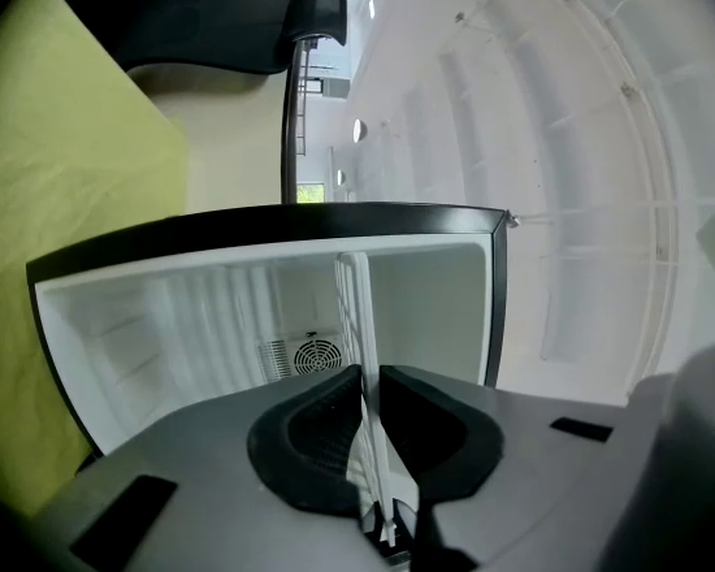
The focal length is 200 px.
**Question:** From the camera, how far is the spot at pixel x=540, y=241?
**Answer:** 160.7 centimeters

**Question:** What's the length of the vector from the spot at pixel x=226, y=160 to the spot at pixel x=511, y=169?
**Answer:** 268.9 centimeters

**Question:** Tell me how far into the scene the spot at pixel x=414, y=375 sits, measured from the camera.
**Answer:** 9.0 centimeters

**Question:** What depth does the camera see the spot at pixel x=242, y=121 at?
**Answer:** 33.2 centimeters

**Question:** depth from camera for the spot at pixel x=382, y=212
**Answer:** 11.9 centimeters

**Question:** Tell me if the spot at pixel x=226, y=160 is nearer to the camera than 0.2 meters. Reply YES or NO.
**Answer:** NO

